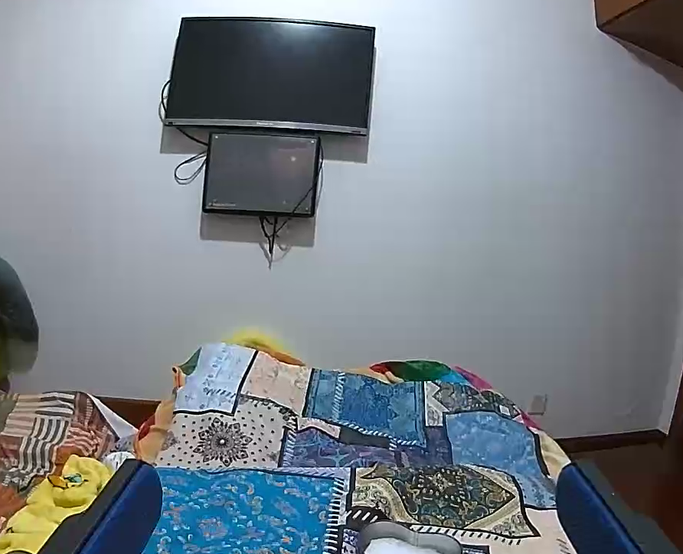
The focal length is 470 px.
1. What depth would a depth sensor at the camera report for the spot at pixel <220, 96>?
About 1.54 m.
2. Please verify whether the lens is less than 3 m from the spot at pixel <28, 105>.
yep
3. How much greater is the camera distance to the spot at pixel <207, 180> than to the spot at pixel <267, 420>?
Around 0.73 m, I think.
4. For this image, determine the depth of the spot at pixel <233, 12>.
The spot at pixel <233, 12> sits about 1.58 m away.
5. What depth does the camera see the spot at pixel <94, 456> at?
I'd estimate 0.88 m.
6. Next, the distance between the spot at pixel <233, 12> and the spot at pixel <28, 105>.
approx 0.89 m
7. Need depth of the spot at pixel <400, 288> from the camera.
About 1.75 m from the camera.
